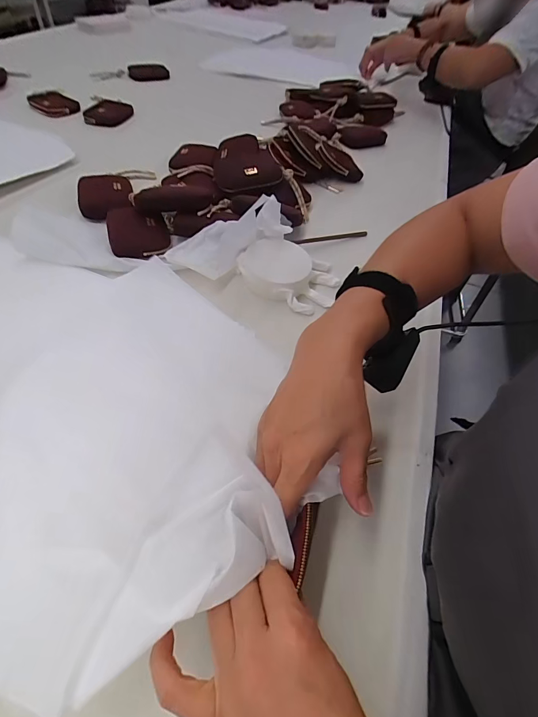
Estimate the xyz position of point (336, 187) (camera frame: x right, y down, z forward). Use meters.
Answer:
(0.134, -0.343, 0.696)

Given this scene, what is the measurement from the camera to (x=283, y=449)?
244mm

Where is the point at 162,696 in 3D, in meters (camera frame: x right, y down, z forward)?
(-0.057, 0.183, 0.188)

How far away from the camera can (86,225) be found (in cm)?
52.9

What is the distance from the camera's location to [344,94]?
888mm

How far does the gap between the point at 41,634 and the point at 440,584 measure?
9.62 inches

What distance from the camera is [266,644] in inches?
7.20

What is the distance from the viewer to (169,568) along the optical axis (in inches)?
7.99

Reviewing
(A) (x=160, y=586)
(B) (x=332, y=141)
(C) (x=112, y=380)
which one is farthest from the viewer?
(B) (x=332, y=141)

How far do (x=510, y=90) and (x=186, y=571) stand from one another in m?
1.28

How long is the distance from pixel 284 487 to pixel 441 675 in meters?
0.18

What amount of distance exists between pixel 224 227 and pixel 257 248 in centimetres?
5.5

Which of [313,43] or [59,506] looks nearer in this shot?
[59,506]

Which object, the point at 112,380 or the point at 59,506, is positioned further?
the point at 112,380

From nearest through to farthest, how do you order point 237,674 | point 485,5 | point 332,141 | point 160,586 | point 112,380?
1. point 237,674
2. point 160,586
3. point 112,380
4. point 332,141
5. point 485,5

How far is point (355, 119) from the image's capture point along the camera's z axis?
0.89 metres

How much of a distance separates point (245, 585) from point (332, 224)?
0.69 metres

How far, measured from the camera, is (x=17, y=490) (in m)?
0.28

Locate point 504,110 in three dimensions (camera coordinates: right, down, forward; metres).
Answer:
(0.646, -0.681, 0.954)

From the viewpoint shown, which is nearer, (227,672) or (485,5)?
(227,672)

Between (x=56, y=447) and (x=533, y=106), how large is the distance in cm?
135.8

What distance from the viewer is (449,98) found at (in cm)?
100.3

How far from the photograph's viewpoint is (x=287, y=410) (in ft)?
0.83
